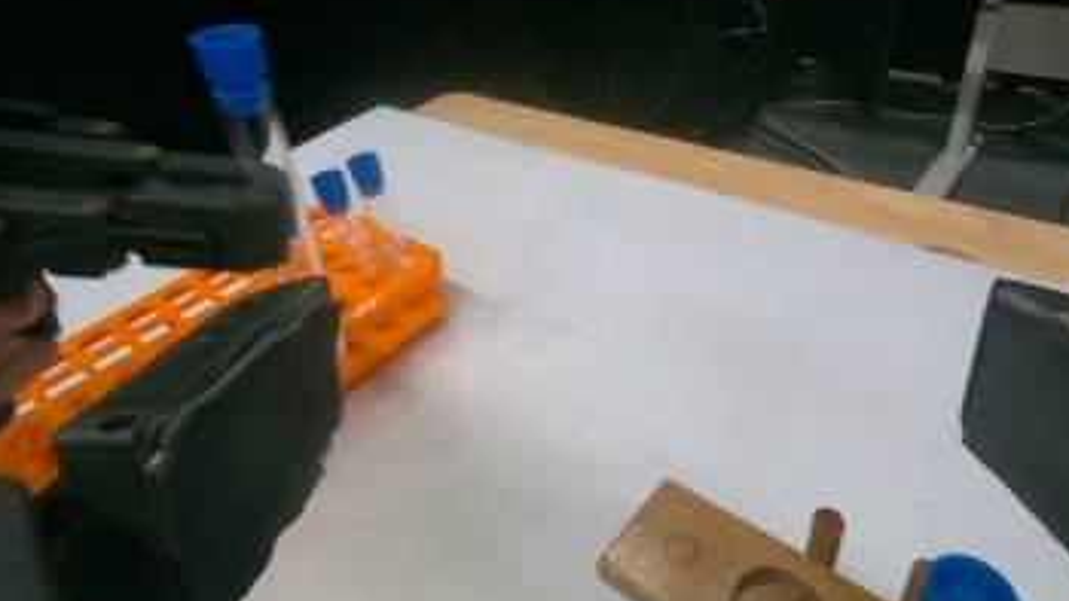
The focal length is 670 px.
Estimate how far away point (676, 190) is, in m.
0.500
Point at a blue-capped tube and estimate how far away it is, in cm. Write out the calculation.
Position in the image: (966, 596)
Edge pixels: (923, 594), (1015, 594)
Apparent span = 1015 - 923 = 92 px
Physical span ≈ 1.7 cm
Distance = focal length · physical span / apparent span = 670 · 1.7 / 92 = 12.4 cm
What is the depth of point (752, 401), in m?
0.332
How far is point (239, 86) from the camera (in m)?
0.170
